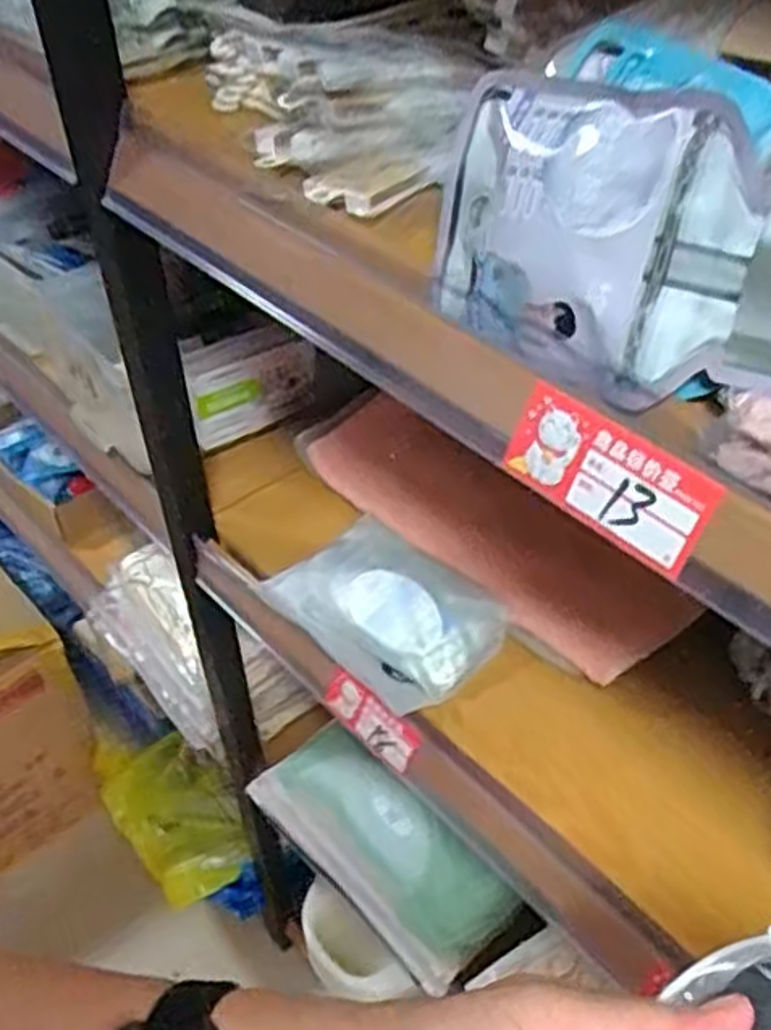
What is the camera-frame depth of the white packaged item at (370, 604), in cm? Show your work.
Edges: (324, 550), (470, 679)
Actual span across the view ≈ 14.4 cm
Span in pixels = √((470 - 324)² + (679 - 550)²) = 195 px
Focal length ≈ 950 px
Depth = focal length · actual span / span in pixels = 950 · 14.4 / 195 = 70.2 cm
